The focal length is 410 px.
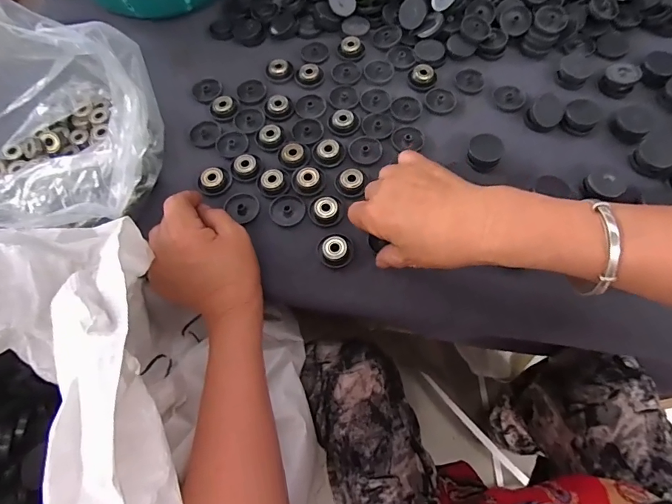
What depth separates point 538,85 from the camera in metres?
0.443

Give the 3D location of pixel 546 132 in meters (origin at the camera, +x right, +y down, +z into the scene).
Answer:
(0.215, -0.122, 0.420)

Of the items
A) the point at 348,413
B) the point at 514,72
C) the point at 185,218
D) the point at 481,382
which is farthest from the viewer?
the point at 481,382

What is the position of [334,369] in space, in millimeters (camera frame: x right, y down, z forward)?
(-1, 110, 384)

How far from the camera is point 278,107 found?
443 millimetres

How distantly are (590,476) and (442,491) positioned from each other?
14.3 cm

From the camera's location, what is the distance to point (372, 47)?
1.582ft

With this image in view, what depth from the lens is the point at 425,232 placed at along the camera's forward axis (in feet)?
0.914

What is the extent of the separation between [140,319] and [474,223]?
0.284 m

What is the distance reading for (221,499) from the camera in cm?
24.8

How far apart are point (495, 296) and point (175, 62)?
43.8 centimetres

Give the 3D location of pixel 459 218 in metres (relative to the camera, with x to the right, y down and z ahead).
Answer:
(0.081, -0.022, 0.270)

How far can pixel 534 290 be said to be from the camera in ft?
1.208

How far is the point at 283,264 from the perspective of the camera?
1.207 ft

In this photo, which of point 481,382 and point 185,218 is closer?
point 185,218

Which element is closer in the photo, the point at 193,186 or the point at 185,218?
the point at 185,218

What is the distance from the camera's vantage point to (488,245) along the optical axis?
0.264 meters

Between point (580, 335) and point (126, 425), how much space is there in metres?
0.356

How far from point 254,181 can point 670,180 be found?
39.6 cm

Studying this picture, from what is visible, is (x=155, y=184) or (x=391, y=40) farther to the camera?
(x=391, y=40)

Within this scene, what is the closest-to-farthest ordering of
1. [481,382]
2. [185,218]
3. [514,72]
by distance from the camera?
[185,218] < [514,72] < [481,382]

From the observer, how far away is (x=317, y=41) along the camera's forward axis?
1.590 ft

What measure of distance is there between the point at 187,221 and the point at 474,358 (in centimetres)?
55.1
